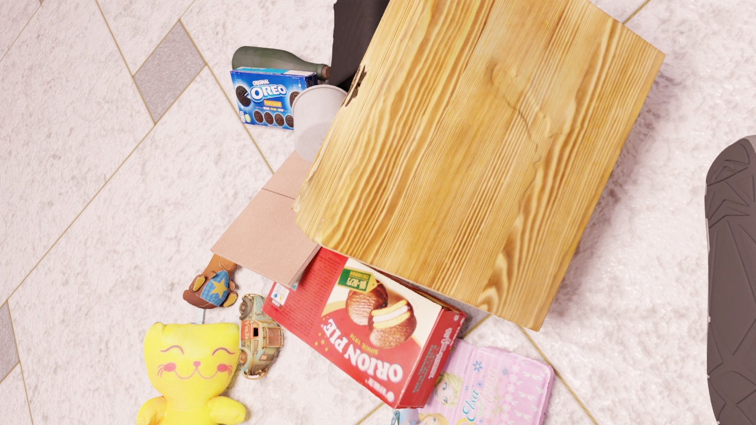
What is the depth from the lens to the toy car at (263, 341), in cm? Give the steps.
Opposite edges: (257, 294), (258, 378)
Real size across the line of sight ~ 11.1 cm
Size in the image = sqrt((258 - 257)**2 + (378 - 294)**2) = 84 px
Focal length ~ 540 px
Distance = focal length * real size / size in the image = 540 * 11.1 / 84 = 71.4 cm
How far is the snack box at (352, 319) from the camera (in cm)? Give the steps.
Opposite edges: (272, 283), (443, 368)
Real size across the line of sight ~ 22.0 cm
Size in the image = sqrt((443 - 272)**2 + (368 - 283)**2) = 191 px
Distance = focal length * real size / size in the image = 540 * 22.0 / 191 = 62.2 cm
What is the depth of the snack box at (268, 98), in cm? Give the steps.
Opposite edges: (232, 83), (318, 83)
Real size across the line of sight ~ 12.4 cm
Size in the image = 318 - 232 = 86 px
Distance = focal length * real size / size in the image = 540 * 12.4 / 86 = 77.9 cm
